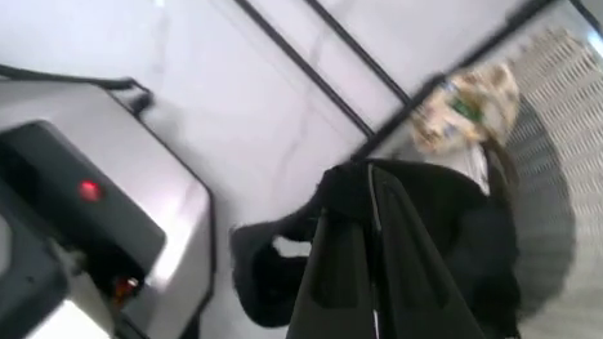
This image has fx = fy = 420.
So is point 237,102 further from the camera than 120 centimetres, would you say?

nope

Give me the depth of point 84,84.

In this image, the depth of point 84,84 is roughly 65.9 centimetres.

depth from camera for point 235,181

The camera sees point 235,181 at a depth of 93.2 centimetres.

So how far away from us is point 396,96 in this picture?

Point 396,96 is at a depth of 106.6 centimetres.

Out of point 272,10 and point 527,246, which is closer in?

In the comparison between point 272,10 and point 527,246, the closer to the camera is point 527,246.

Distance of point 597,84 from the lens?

Point 597,84 sits 66.3 centimetres from the camera.

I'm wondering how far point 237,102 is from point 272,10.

Between point 272,10 and point 237,102, the distance is 25.7 centimetres.

